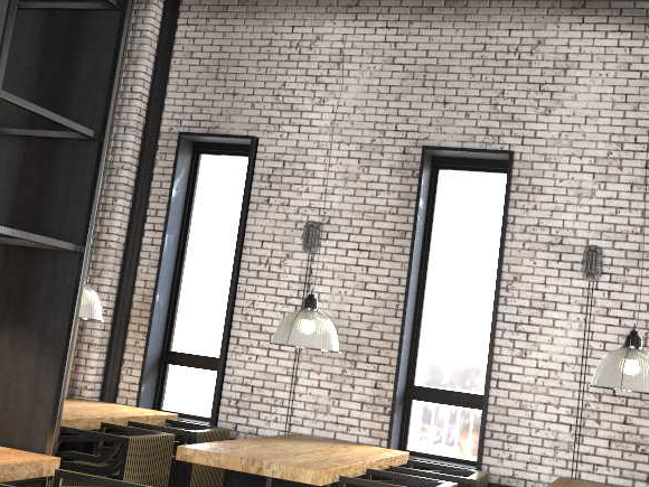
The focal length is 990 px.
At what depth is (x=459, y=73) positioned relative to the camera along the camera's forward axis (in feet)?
28.6

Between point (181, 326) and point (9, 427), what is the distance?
13.7 feet

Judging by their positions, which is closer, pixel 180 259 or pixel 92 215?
pixel 92 215

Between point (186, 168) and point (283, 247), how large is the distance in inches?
54.2

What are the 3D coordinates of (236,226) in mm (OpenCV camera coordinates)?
(-845, -164, 9570)

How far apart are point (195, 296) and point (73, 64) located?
167 inches

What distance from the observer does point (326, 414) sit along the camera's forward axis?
8695mm

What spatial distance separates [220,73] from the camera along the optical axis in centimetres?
952

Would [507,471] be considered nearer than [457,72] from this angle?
Yes

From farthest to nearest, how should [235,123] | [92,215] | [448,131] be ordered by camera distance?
1. [235,123]
2. [448,131]
3. [92,215]

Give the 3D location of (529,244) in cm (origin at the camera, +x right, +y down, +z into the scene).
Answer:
(172, 1, 832)

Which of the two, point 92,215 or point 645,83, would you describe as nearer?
point 92,215

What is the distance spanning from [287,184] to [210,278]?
48.8 inches

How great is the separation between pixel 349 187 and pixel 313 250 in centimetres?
65

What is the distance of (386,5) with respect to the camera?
9.05 m

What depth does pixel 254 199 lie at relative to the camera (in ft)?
30.2

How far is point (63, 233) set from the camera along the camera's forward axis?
5.52 m

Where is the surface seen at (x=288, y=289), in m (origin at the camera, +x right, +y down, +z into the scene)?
(-0.33, 0.41, 8.98)

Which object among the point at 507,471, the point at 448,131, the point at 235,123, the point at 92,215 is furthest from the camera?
the point at 235,123

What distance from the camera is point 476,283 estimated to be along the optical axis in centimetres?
872

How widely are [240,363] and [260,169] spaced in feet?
5.86

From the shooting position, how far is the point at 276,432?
28.9 feet

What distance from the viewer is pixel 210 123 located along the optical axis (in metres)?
9.48
